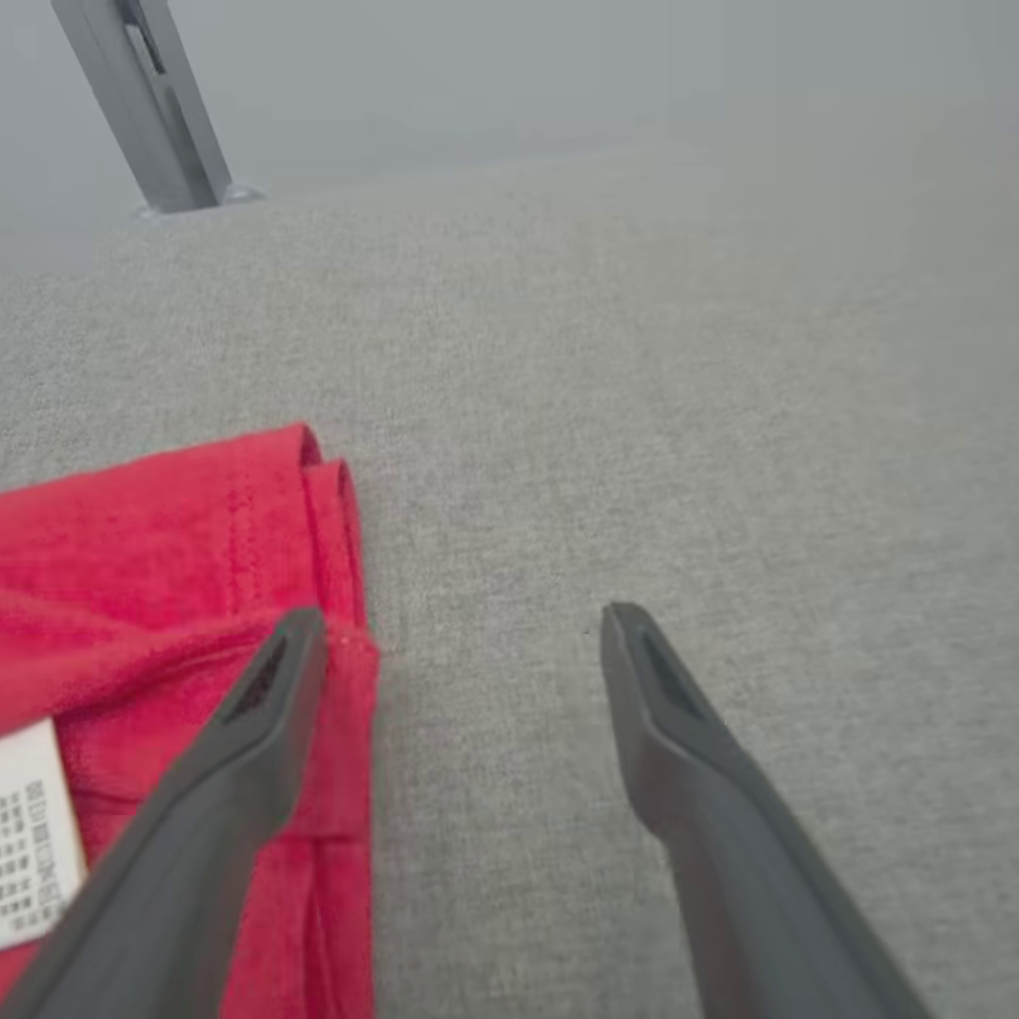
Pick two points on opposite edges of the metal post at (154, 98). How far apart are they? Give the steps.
Real size ~ 7.4 cm
Endpoints: (106, 120), (195, 81)
Size in the image = sqrt((195 - 106)**2 + (120 - 81)**2) = 97 px
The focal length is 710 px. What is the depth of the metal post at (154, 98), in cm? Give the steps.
Distance = focal length * real size / size in the image = 710 * 7.4 / 97 = 54.2 cm
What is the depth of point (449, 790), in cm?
11.9
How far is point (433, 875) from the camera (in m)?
0.111
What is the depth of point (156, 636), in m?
0.117
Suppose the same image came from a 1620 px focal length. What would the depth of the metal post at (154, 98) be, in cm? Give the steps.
Distance = focal length * real size / size in the image = 1620 * 7.4 / 97 = 123.6 cm
